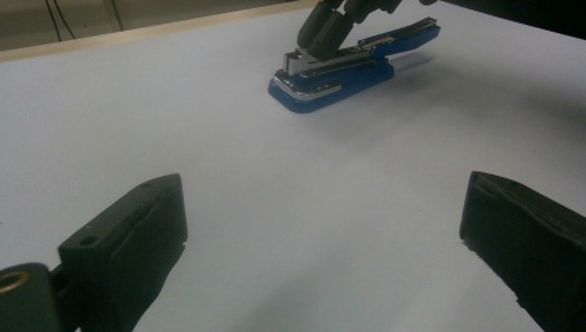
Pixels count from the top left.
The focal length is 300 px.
**Determine whether the stapler @ column 332, row 79 or the point at column 190, row 206 is closer to the camera.
a: the stapler @ column 332, row 79 b: the point at column 190, row 206**
b

**What's the range from the camera to the point at column 272, row 180?
a: 34.3 cm b: 20.6 cm**
b

**does the point at column 369, row 125 sit closer to the lens than the point at column 206, row 157 does
a: No b: Yes**
a

**Pick the nearer of the point at column 32, row 64 and the point at column 290, row 183.
a: the point at column 290, row 183 b: the point at column 32, row 64**
a

**Give an estimate of the distance between the stapler @ column 332, row 79 and the point at column 32, row 64.
a: 30.3 cm b: 128.2 cm c: 79.3 cm d: 49.0 cm**
a

**What distance separates the point at column 369, row 125 from the point at column 306, row 198?
a: 10.2 cm b: 5.5 cm c: 19.0 cm**
a

